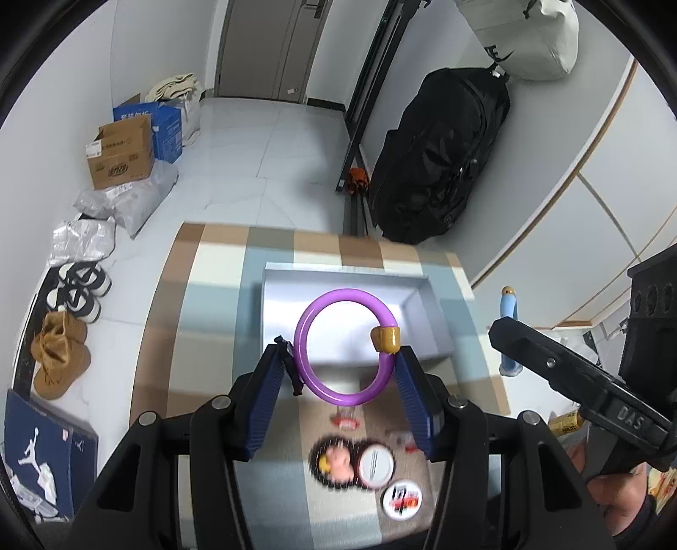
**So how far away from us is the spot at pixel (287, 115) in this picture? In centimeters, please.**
The camera is 165.0 cm from the spot at pixel (287, 115).

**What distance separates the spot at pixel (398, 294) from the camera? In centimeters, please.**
The spot at pixel (398, 294) sits about 30.3 cm away.

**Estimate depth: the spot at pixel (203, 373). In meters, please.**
It's about 0.215 m away.

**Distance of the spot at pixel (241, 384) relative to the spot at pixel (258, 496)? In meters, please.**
I get 0.165 m.

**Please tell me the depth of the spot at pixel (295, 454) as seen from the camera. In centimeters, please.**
It's roughly 19.7 cm from the lens.

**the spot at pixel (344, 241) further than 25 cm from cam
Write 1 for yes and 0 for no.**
1

